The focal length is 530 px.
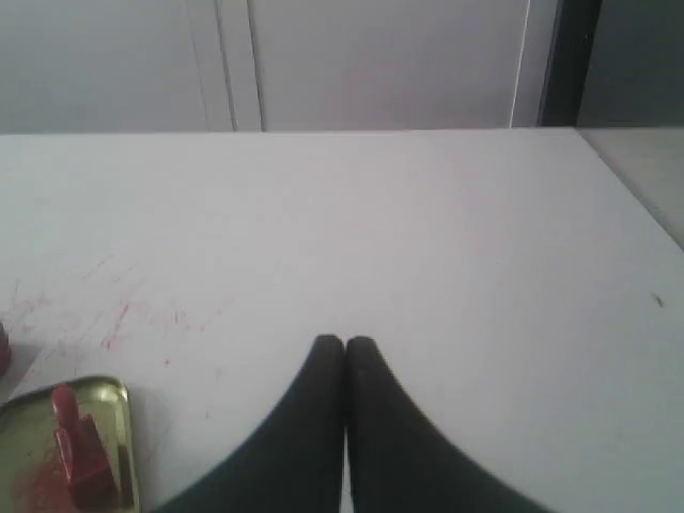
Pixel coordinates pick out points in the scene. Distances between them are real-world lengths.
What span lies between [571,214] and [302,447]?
51.1cm

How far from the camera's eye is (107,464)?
30.6 cm

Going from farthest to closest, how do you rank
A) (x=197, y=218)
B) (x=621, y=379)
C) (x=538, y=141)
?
1. (x=538, y=141)
2. (x=197, y=218)
3. (x=621, y=379)

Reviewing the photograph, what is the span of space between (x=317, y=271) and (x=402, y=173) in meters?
0.205

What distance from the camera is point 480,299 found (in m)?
0.421

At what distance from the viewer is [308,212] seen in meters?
0.540

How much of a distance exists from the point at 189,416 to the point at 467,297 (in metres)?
0.225

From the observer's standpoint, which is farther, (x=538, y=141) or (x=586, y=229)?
(x=538, y=141)

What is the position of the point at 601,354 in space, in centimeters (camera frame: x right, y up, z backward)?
(18.1, -8.4, -37.1)

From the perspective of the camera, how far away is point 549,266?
454 millimetres

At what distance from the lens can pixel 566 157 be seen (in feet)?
2.078

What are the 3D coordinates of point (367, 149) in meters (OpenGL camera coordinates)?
(0.033, 0.107, -0.666)

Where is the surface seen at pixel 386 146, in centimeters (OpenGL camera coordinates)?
(5.8, 11.0, -67.1)

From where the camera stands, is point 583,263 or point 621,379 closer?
point 621,379

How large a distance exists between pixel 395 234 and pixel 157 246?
225 millimetres

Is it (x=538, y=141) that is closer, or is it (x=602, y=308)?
(x=602, y=308)

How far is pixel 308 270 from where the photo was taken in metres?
0.458

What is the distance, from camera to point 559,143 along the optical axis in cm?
67.0

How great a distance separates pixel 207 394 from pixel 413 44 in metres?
0.589

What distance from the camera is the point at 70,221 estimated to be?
538 millimetres

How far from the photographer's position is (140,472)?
0.306 m

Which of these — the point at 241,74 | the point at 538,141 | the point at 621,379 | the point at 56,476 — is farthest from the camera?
the point at 241,74
